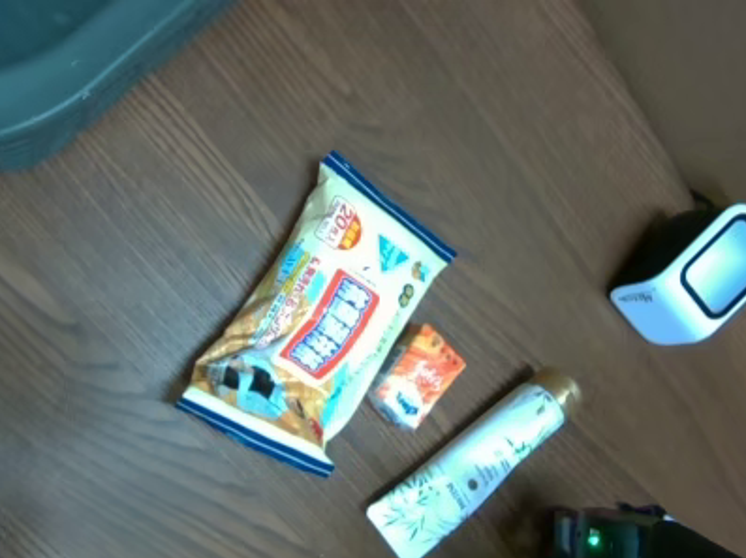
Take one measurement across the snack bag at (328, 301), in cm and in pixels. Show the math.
Actual size: about 21.7 cm
Endpoints: (248, 444), (387, 199)
Size in the image = sqrt((387 - 248)^2 + (444 - 199)^2) = 282 px
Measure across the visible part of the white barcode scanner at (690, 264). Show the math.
Actual size: about 10.8 cm
Endpoints: (656, 227), (734, 312)
Size in the image = sqrt((734 - 656)^2 + (312 - 227)^2) = 115 px
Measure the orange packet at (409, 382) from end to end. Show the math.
Actual size: about 7.9 cm
Endpoints: (383, 416), (442, 341)
Size in the image = sqrt((442 - 383)^2 + (416 - 341)^2) = 95 px
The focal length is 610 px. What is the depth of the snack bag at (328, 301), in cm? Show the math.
Distance from the camera = focal length * actual size / size in the image = 610 * 21.7 / 282 = 46.9 cm
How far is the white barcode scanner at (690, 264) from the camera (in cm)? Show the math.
Distance from the camera = focal length * actual size / size in the image = 610 * 10.8 / 115 = 57.3 cm
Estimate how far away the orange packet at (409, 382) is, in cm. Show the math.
Distance from the camera = focal length * actual size / size in the image = 610 * 7.9 / 95 = 50.7 cm
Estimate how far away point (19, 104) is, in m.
0.151
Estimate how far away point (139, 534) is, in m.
0.444
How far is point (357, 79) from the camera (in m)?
0.497
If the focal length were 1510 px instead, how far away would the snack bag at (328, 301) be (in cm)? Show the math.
Distance from the camera = focal length * actual size / size in the image = 1510 * 21.7 / 282 = 116.2 cm
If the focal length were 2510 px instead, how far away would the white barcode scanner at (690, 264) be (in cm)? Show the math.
Distance from the camera = focal length * actual size / size in the image = 2510 * 10.8 / 115 = 235.7 cm
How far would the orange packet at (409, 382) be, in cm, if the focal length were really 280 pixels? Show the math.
Distance from the camera = focal length * actual size / size in the image = 280 * 7.9 / 95 = 23.3 cm
